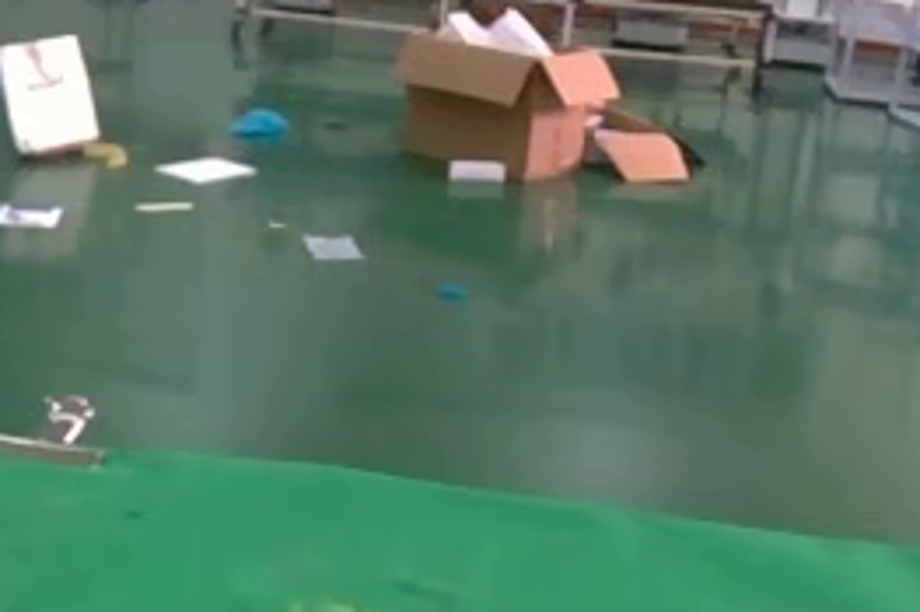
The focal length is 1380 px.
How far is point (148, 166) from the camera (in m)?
3.957
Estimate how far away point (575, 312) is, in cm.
332.2
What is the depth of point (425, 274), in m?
3.443
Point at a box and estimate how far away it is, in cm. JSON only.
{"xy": [480, 106], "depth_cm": 406.7}
